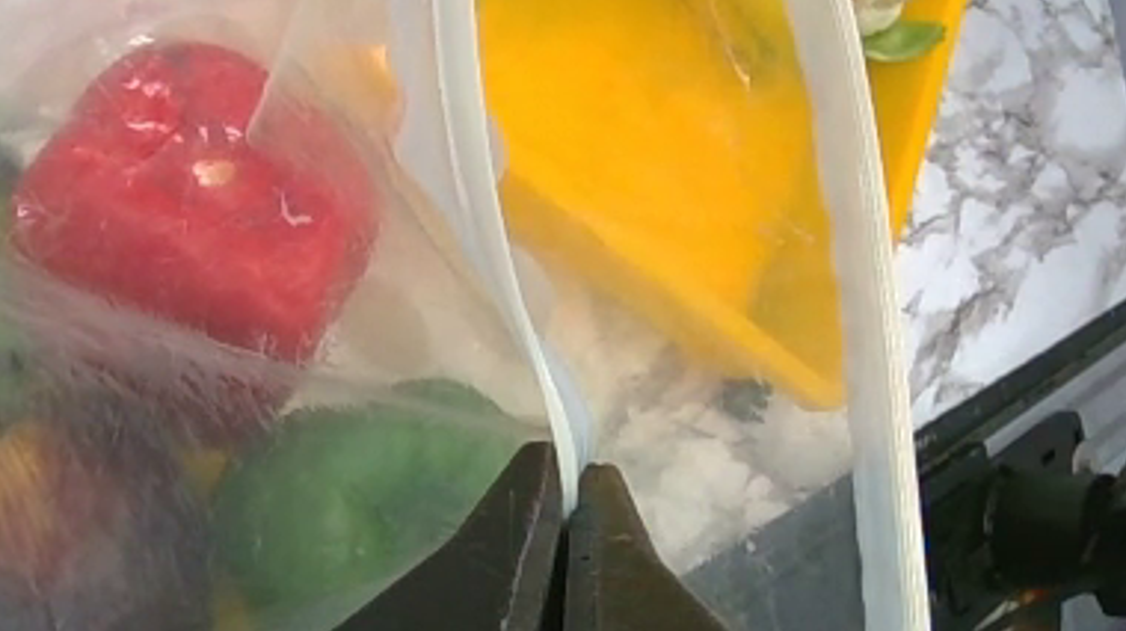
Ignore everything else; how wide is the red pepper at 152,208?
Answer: I'd say 2.6 inches.
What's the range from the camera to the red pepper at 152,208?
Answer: About 9.1 inches from the camera.
